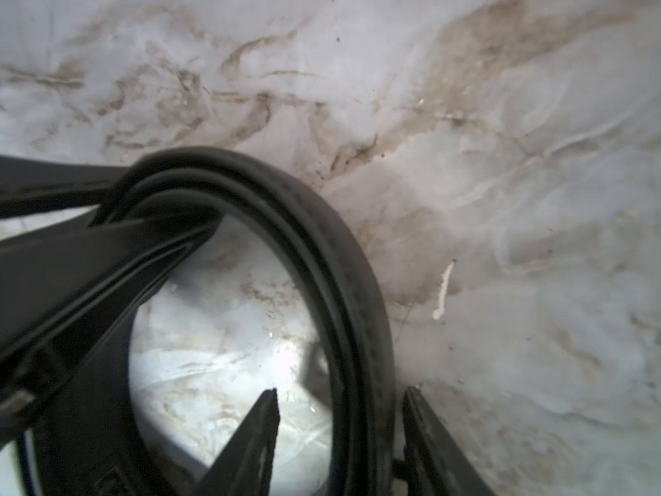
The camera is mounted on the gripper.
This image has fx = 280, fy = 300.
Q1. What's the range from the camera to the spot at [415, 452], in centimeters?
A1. 8

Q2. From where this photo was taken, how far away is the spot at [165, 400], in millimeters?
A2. 130

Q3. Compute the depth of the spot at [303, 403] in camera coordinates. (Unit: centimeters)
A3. 11

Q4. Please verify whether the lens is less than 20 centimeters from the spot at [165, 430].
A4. Yes.

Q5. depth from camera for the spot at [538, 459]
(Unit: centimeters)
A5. 9

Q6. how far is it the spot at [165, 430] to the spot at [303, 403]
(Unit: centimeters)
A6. 7

